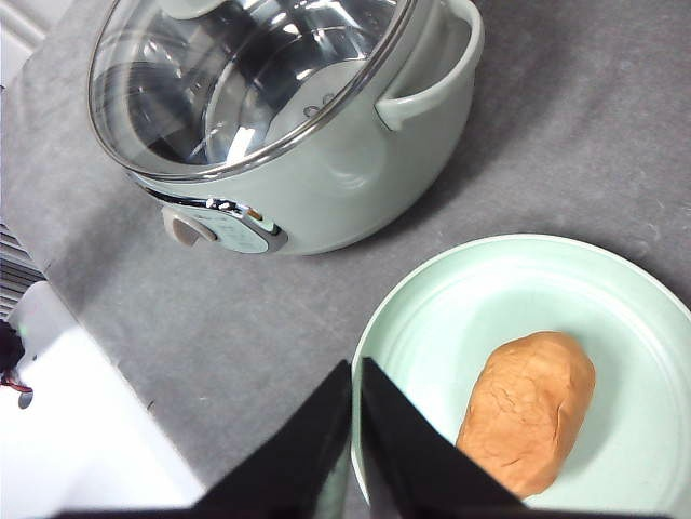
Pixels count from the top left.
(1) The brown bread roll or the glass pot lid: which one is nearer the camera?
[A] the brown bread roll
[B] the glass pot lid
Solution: [A] the brown bread roll
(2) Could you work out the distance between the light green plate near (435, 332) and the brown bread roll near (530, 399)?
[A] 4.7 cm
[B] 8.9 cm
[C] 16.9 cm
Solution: [B] 8.9 cm
